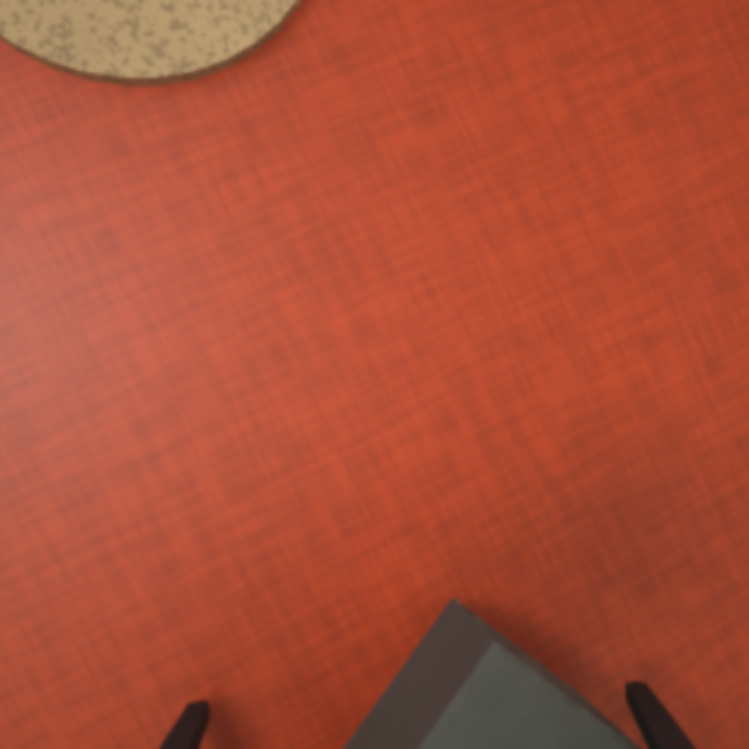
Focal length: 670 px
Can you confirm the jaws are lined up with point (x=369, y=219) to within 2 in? No.
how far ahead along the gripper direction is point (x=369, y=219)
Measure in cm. 4.6 cm ahead.
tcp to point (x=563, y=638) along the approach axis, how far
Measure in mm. I'd say 22 mm.
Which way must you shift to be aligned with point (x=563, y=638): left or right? Easy: right.
